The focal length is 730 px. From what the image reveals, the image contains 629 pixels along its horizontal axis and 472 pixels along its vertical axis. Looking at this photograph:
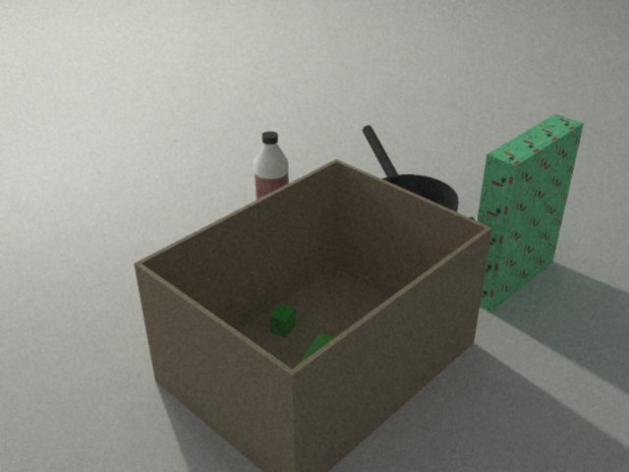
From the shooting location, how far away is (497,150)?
1103 mm

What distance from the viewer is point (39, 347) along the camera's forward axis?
3.804ft

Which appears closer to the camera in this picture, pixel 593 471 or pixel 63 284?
pixel 593 471

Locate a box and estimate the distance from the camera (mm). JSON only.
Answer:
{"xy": [526, 204], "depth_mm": 1146}

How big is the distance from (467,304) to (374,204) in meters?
0.223

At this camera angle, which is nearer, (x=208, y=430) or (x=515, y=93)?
(x=208, y=430)

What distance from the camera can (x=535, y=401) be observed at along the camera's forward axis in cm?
105.9

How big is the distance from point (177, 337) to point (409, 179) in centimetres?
62.9

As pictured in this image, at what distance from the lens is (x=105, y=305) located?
1.245 meters

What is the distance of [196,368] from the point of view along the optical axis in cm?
97.3

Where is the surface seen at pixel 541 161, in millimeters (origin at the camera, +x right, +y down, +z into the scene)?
(348, -114, 1121)

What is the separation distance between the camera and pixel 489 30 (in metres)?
2.385

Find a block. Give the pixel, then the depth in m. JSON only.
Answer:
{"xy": [282, 321], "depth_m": 1.154}

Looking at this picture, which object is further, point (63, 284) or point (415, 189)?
point (415, 189)

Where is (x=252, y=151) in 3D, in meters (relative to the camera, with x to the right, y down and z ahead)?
(-0.145, -0.196, 1.701)

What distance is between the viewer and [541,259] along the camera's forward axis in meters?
1.288

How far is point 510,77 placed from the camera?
2.062 metres

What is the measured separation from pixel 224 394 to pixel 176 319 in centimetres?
11.6

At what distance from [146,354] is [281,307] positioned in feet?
0.734
